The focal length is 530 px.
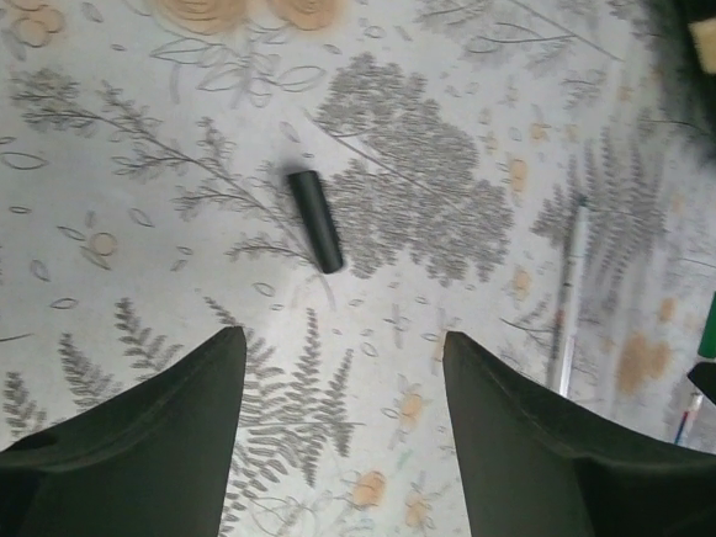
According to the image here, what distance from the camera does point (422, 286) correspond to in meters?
0.247

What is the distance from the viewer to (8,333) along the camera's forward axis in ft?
0.501

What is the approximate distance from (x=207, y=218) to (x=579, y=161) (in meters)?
0.224

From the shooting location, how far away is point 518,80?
267 millimetres

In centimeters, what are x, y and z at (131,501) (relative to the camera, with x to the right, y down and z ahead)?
(-3.0, 3.1, 6.9)

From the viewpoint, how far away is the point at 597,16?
11.73 inches

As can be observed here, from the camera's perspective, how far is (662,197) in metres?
0.371

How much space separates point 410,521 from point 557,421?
0.209m

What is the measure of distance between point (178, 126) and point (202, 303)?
0.199 feet

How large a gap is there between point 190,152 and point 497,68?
15.8 centimetres

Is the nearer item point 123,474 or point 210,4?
point 123,474

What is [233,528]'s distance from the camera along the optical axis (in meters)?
0.206

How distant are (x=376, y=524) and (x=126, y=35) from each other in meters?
0.228

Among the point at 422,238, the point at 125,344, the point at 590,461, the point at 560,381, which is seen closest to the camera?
the point at 590,461

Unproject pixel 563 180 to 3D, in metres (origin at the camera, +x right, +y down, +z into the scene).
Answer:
(0.117, -0.050, 0.300)

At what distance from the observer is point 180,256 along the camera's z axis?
0.179 metres

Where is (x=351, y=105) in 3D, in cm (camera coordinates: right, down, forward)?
(-0.2, -6.5, 21.1)

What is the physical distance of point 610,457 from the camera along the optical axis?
0.205 ft

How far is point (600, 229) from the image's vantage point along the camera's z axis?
33.1cm

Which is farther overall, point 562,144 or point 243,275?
point 562,144

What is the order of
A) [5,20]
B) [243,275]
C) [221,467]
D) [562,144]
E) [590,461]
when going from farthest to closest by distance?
[562,144] → [243,275] → [5,20] → [221,467] → [590,461]

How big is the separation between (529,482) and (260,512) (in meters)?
0.164

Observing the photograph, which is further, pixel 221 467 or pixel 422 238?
pixel 422 238
